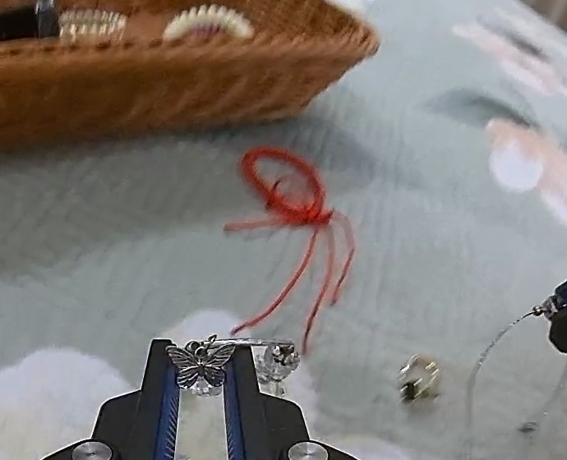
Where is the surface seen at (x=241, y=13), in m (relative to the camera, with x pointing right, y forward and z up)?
(-0.027, 0.342, 0.156)

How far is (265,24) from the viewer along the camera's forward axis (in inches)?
12.81

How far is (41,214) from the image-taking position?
7.39 inches

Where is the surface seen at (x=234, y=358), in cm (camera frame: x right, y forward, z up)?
(-1.1, 11.4, -2.9)

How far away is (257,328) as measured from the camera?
18.4 centimetres

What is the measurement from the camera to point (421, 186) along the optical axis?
292 millimetres

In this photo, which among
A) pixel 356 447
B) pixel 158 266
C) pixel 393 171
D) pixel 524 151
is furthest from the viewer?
pixel 524 151

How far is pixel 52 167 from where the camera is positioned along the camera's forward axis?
0.208m

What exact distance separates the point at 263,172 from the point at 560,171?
28.9cm

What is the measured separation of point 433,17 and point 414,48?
0.193m

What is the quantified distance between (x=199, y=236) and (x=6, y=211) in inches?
3.19

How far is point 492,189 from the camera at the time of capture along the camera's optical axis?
32.1cm

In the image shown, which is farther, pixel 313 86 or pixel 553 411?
pixel 313 86

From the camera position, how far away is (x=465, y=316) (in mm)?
224

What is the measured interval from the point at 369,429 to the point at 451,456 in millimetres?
36

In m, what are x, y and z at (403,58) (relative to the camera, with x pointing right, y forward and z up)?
(0.117, 0.454, 0.160)

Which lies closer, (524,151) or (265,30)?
(265,30)

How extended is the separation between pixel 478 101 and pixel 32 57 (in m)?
0.393

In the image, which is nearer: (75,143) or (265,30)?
(75,143)

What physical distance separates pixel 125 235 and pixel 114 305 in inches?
1.37

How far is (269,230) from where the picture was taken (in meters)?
0.223

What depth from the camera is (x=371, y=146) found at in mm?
307

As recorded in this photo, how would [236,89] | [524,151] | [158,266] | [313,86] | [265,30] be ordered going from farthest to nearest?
[524,151]
[265,30]
[313,86]
[236,89]
[158,266]
